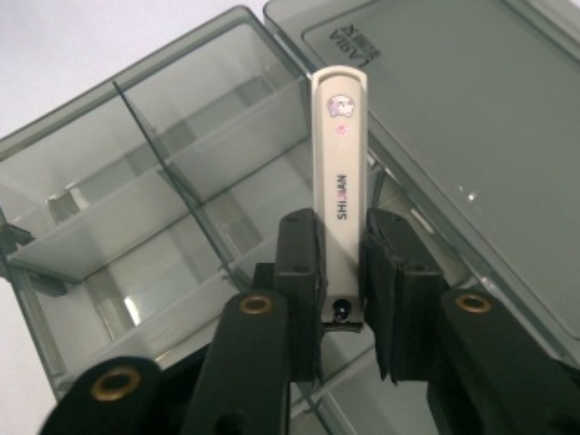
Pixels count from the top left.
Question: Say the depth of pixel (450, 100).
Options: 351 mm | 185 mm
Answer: 185 mm

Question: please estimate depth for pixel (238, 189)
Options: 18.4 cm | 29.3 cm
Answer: 18.4 cm

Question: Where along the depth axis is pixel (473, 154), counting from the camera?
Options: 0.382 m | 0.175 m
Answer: 0.175 m

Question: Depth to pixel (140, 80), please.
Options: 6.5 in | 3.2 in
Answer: 6.5 in

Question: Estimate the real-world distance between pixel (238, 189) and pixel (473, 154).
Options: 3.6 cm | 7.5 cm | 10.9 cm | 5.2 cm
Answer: 10.9 cm

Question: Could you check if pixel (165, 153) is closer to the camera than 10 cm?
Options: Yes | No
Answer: No

